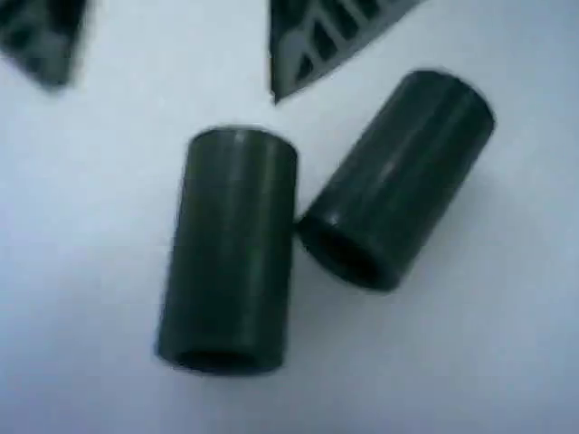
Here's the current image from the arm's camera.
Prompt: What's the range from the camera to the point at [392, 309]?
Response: 19.1 cm

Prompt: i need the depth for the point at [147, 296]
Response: 19.1 cm

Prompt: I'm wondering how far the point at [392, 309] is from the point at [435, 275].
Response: 2.6 cm

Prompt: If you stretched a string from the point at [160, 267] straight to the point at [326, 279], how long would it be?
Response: 7.6 cm

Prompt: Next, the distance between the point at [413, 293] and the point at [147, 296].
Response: 12.4 cm

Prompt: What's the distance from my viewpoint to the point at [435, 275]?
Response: 18.4 cm

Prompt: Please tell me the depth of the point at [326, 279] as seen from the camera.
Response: 18.9 cm

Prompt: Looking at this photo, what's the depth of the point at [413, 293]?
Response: 18.8 cm

